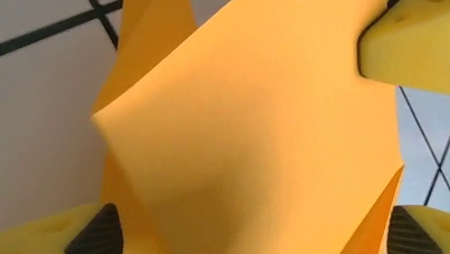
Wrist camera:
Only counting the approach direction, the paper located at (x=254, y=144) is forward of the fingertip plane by 0.022 m.
